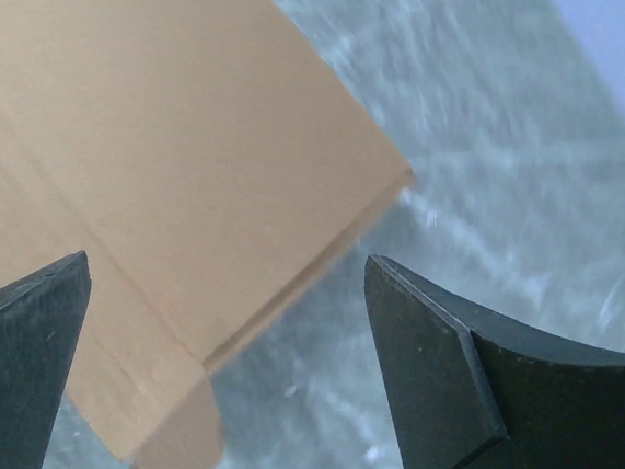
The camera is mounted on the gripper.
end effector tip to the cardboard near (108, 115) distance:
151 mm
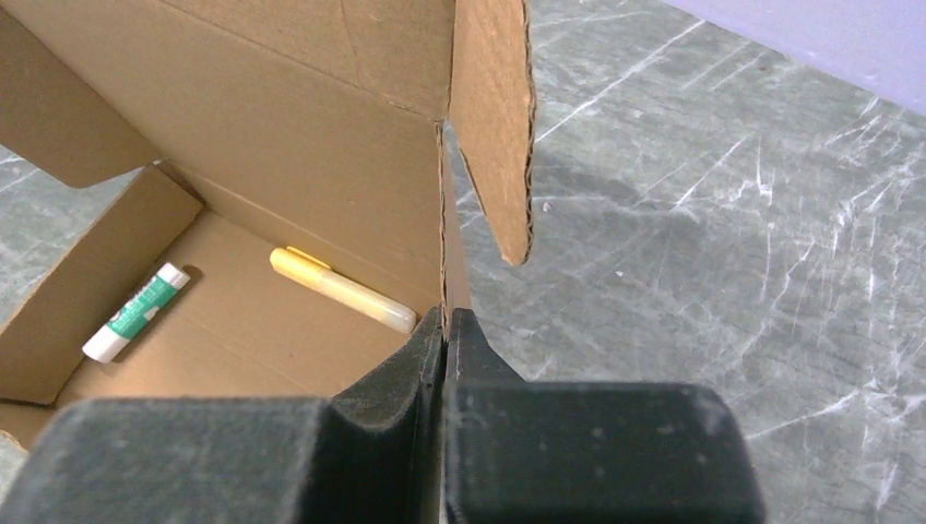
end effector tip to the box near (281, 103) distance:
102 mm
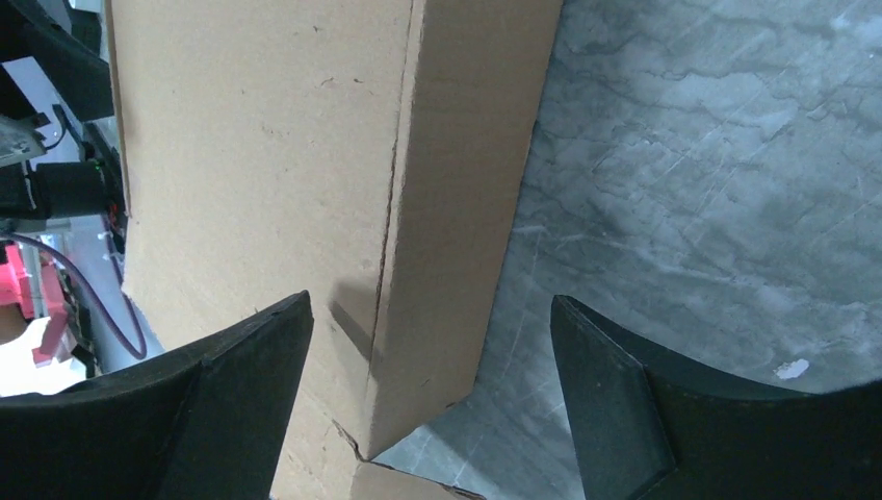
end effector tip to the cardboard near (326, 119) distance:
68 mm
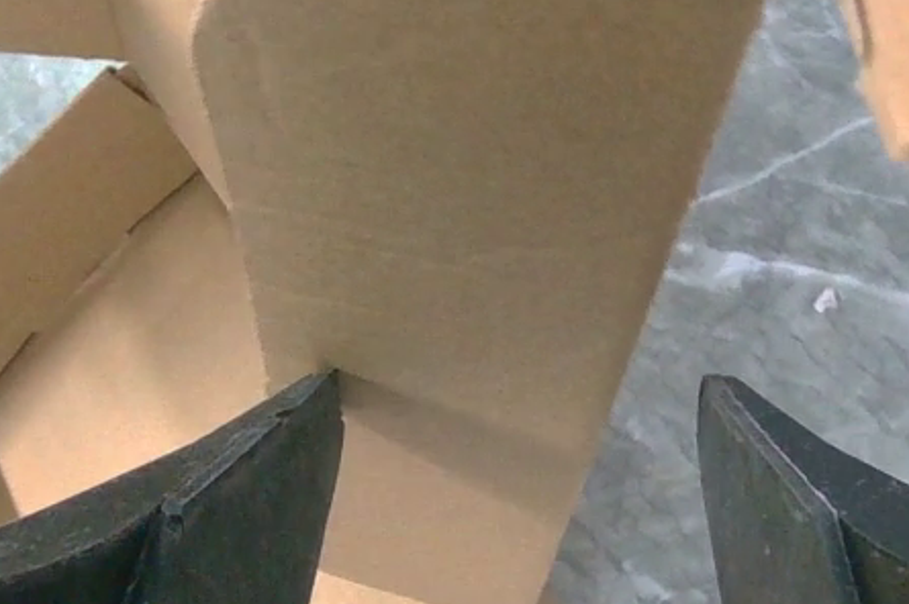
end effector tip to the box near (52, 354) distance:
325 mm
